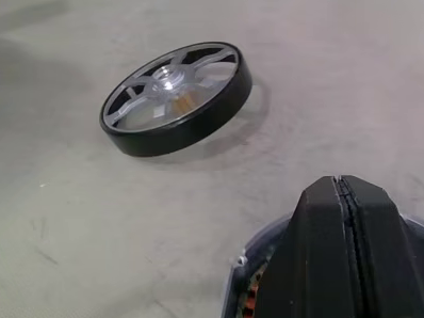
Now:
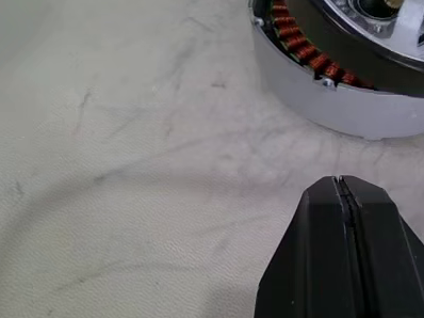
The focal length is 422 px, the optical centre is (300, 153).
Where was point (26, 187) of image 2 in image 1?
out of view
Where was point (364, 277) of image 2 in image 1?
on the gripper
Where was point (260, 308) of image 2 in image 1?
on the gripper
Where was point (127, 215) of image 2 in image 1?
out of view
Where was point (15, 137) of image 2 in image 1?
out of view
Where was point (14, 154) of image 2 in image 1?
out of view
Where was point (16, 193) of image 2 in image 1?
out of view
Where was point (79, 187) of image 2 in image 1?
out of view
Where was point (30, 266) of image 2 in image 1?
out of view
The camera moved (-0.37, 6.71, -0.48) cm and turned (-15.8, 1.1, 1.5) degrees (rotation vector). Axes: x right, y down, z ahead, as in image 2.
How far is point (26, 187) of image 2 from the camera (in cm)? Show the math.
In image 1: out of view, so can't triangulate
Estimated depth ~ 14.7 cm
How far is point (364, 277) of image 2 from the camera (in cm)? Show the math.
In image 1: it moves with the camera, so can't triangulate
Estimated depth ~ 6.5 cm
